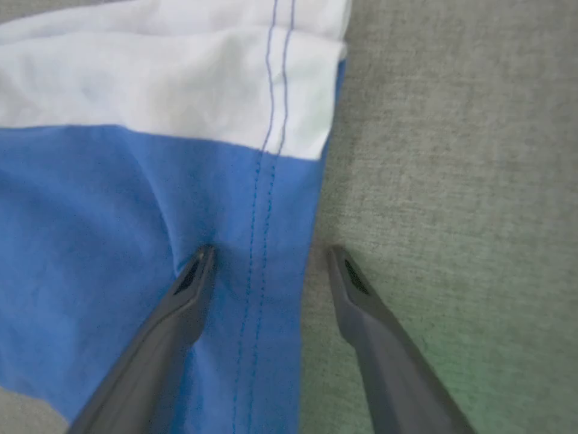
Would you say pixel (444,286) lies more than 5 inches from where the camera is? no
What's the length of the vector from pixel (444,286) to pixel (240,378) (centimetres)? 7.1
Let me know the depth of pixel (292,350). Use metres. 0.098
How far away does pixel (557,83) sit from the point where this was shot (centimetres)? 8.1
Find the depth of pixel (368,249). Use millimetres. 90
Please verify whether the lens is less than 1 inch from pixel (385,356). no
